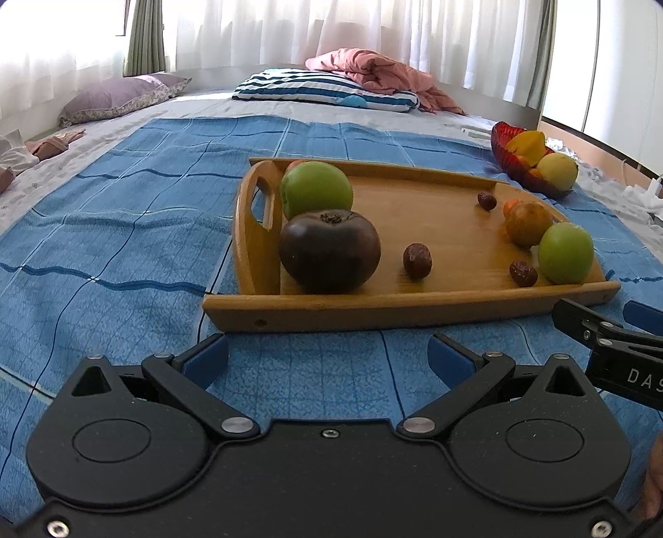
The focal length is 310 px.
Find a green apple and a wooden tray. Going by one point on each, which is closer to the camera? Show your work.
Green apple: pixel (314, 186), depth ≈ 22.7 cm
Wooden tray: pixel (431, 208), depth ≈ 33.0 cm
Compare the depths: 22.7 < 33.0
Answer: green apple
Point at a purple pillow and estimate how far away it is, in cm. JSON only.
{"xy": [114, 97], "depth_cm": 85.0}
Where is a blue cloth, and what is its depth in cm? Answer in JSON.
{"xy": [111, 264], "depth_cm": 21.1}
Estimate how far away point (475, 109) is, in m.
1.53
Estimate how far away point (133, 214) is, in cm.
26.7
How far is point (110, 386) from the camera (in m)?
0.06
